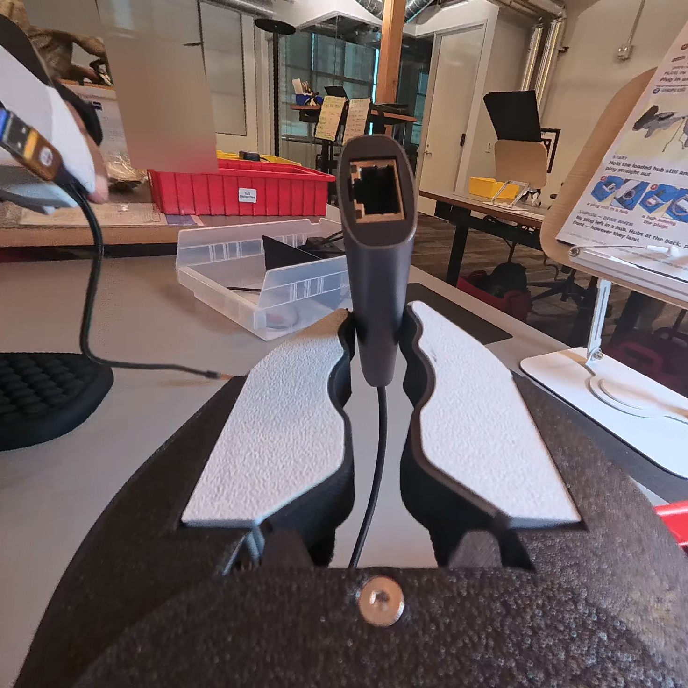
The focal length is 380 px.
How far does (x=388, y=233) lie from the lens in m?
0.07

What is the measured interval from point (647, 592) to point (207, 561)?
0.07 m

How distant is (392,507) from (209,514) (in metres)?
0.25

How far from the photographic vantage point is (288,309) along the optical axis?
507 mm

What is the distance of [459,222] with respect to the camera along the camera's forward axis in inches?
87.28

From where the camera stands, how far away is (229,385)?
95 mm

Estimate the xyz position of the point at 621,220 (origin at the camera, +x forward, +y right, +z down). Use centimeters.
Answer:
(38.3, 30.9, -13.7)

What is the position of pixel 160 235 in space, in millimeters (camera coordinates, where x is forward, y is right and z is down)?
(770, -350, -214)

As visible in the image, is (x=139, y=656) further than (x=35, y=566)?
No

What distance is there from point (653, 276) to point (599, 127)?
21.9cm

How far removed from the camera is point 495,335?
0.57m

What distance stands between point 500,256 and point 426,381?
434.4 cm

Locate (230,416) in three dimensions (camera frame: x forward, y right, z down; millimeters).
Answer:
(86, -24, 16)

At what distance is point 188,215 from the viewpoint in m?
0.87

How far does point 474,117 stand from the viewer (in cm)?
468.3

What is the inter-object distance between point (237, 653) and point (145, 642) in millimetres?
12

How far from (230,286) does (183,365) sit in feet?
0.78

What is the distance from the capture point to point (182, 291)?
0.63 meters

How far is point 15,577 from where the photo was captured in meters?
0.24
